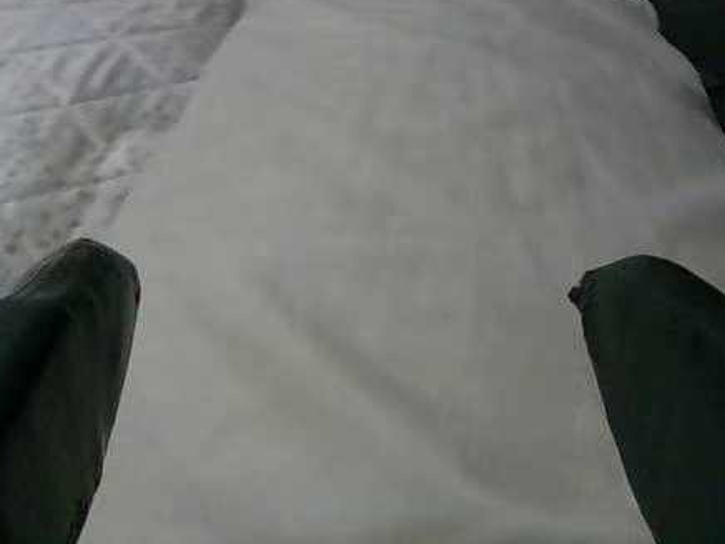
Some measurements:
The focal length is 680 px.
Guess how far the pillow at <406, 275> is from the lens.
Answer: 22.2 centimetres
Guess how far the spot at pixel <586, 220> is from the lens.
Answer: 24.6 centimetres
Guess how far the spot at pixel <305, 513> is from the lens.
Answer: 17.7 centimetres
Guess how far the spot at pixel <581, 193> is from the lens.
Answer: 25.7 centimetres
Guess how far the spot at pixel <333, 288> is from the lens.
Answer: 22.0 centimetres
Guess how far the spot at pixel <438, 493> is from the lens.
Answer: 17.2 centimetres
